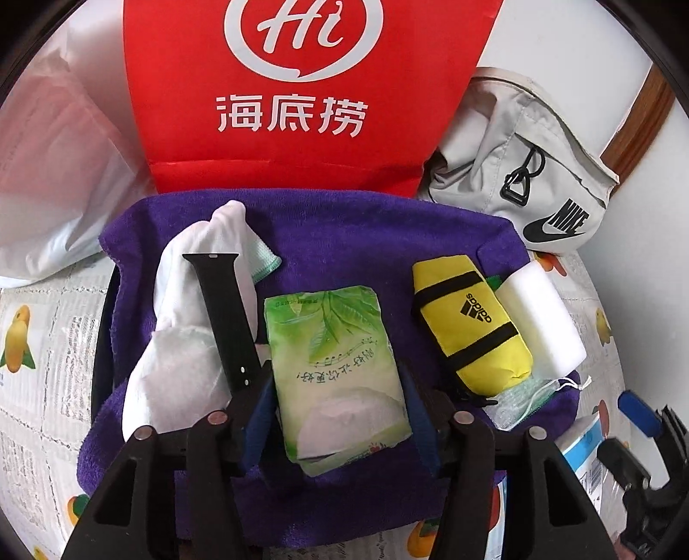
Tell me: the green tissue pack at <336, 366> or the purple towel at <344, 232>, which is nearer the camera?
the green tissue pack
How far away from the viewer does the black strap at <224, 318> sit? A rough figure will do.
115 mm
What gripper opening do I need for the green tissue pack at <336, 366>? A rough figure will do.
51 mm
